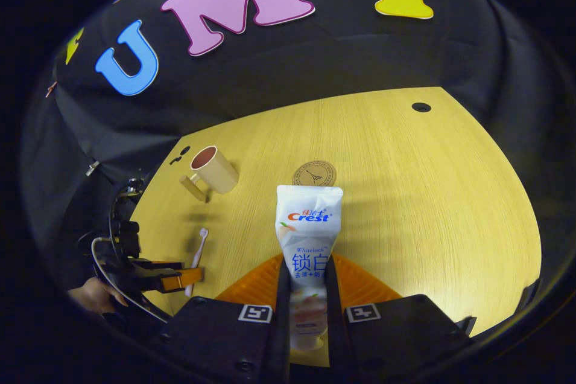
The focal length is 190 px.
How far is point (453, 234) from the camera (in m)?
0.214
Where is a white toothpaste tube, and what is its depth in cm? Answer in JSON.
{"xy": [308, 214], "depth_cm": 11.2}
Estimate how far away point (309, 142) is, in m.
0.460
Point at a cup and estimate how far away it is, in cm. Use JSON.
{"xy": [209, 164], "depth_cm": 36.1}
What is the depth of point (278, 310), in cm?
7.1
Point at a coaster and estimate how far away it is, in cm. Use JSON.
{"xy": [316, 173], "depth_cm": 37.9}
